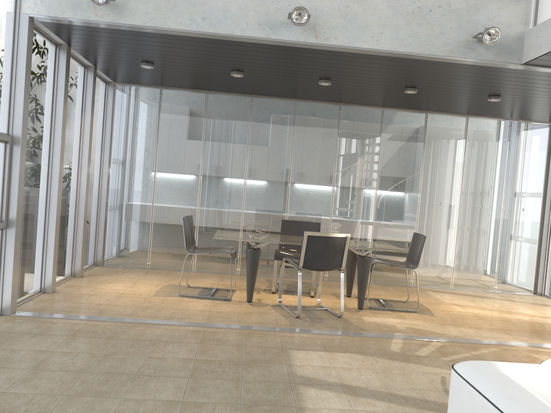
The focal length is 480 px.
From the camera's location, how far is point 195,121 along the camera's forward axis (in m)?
7.08

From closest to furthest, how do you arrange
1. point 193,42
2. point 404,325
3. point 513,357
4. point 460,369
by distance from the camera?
point 460,369 < point 513,357 < point 193,42 < point 404,325

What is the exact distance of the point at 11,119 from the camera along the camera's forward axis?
4.24 metres

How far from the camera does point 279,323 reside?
4757 mm

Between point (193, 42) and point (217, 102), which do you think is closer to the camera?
point (193, 42)

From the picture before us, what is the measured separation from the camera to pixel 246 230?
7154 mm

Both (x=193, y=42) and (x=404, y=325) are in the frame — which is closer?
(x=193, y=42)

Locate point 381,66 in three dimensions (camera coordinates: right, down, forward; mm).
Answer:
(1107, -1460, 4970)

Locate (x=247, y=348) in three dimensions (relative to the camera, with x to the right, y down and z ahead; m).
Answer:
(-0.23, 1.17, 3.93)

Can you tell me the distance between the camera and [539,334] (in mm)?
5145

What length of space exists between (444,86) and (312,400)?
4.07 m

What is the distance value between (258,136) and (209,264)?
2.05 m

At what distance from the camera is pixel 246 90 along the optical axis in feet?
22.1

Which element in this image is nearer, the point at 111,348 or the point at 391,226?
the point at 111,348

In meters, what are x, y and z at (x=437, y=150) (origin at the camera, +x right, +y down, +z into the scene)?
(2.48, -0.85, 7.30)

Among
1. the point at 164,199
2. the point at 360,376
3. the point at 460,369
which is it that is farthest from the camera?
the point at 164,199

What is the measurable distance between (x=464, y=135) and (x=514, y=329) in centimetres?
324

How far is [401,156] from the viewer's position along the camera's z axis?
23.9ft

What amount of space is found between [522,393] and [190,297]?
4394 millimetres

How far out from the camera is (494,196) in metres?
7.38

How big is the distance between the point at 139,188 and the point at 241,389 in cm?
454

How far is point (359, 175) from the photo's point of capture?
7.25 m

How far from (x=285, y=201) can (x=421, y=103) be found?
7.86 ft
